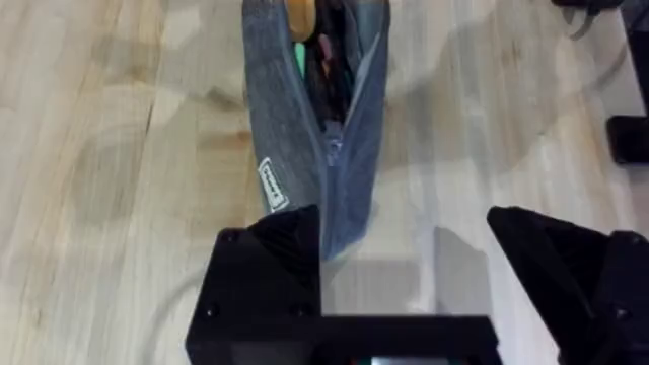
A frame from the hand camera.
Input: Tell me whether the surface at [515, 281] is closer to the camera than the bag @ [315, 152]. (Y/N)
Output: N
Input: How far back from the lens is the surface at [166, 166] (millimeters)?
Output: Somewhere near 311 mm.
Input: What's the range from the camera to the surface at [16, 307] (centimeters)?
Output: Roughly 28 cm from the viewpoint.
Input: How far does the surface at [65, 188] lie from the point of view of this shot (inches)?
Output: Approximately 12 in.
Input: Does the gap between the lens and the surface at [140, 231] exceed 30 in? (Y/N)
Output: N
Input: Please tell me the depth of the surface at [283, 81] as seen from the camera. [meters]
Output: 0.24 m.
